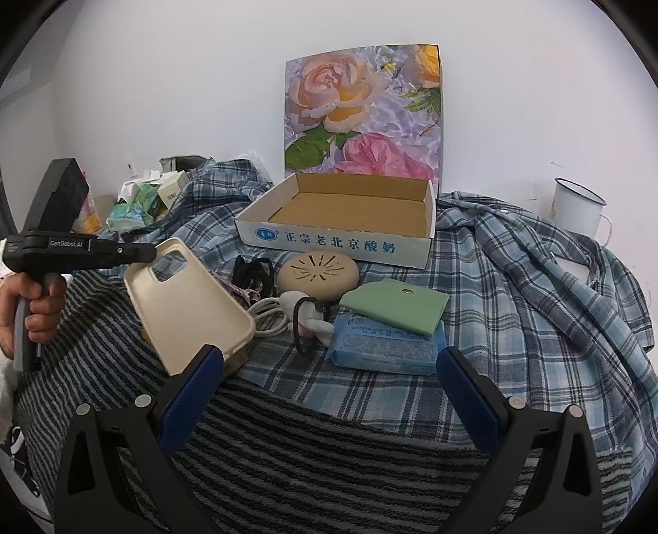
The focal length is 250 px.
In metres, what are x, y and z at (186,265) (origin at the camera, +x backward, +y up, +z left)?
(-0.204, 0.008, 0.128)

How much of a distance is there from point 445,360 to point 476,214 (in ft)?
0.942

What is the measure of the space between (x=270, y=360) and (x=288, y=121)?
1.457 ft

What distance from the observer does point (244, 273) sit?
0.233m

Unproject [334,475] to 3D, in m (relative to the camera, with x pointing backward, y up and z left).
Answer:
(-0.106, -0.109, -0.004)

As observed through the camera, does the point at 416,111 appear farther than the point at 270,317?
Yes

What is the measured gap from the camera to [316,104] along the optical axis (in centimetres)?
39.3

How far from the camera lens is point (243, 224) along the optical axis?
0.992 ft

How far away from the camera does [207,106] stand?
0.508 meters

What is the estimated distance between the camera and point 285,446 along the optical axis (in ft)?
0.398

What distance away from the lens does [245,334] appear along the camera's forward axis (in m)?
0.160

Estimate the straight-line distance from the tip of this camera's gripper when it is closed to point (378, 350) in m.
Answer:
0.044

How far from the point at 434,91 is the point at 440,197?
0.600 ft

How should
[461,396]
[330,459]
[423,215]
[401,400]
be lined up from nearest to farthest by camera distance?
[461,396] → [330,459] → [401,400] → [423,215]

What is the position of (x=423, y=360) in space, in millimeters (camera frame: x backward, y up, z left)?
(-150, -56, -62)

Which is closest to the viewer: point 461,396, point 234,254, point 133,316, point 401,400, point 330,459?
point 461,396

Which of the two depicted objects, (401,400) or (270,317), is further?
(270,317)

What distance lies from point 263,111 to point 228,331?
518 mm

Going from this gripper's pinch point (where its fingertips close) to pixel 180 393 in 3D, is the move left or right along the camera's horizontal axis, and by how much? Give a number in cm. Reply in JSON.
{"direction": "left", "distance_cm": 5.1}

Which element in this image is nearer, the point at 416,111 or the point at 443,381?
the point at 443,381

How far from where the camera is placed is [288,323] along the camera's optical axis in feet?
0.677

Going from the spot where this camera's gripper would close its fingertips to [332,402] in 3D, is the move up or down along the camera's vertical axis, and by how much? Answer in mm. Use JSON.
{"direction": "down", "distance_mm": 50}

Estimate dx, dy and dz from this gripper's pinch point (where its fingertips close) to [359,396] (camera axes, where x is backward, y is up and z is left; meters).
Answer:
(-0.028, -0.046, -0.020)

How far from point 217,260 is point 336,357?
20.3 centimetres

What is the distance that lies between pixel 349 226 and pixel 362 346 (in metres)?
0.209

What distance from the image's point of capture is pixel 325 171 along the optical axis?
1.439 ft

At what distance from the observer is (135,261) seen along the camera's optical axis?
0.642 feet
